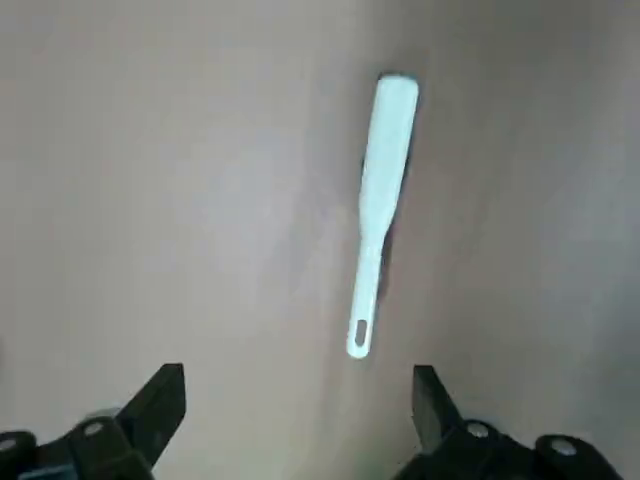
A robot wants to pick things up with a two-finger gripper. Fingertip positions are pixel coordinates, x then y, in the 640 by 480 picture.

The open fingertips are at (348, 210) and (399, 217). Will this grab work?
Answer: Yes

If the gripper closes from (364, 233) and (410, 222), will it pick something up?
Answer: No

